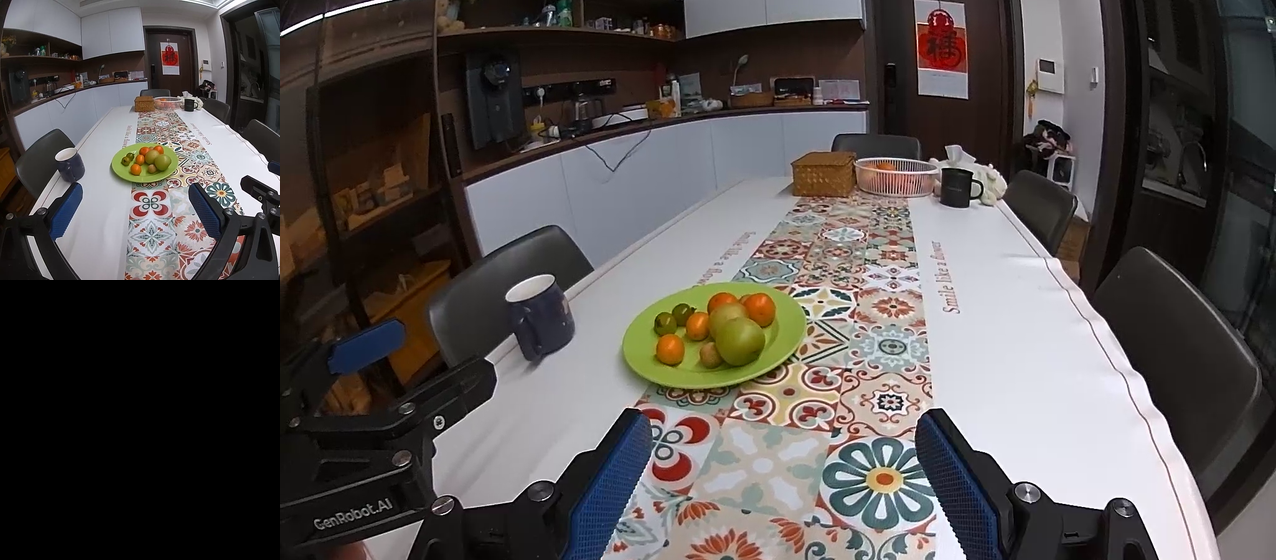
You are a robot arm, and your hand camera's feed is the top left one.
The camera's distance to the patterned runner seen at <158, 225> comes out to 23.6 cm.
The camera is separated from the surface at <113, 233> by 22.3 cm.
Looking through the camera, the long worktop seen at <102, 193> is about 32.8 cm away.
